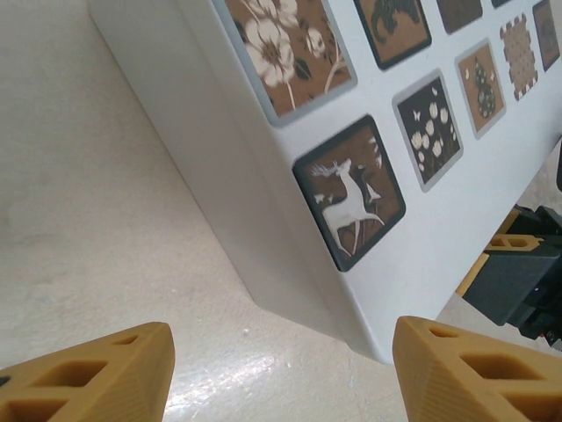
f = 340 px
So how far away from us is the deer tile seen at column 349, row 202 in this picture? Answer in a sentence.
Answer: It's about 10.7 cm away.
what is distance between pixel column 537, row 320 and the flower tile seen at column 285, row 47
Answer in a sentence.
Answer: I'd say 23.8 cm.
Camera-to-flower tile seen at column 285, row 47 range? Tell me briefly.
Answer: 9.5 cm, roughly.
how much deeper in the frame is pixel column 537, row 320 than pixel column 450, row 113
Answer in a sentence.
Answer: Pixel column 537, row 320 sits 7.6 cm further back.
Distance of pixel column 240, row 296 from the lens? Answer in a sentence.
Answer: The depth is 18.0 cm.
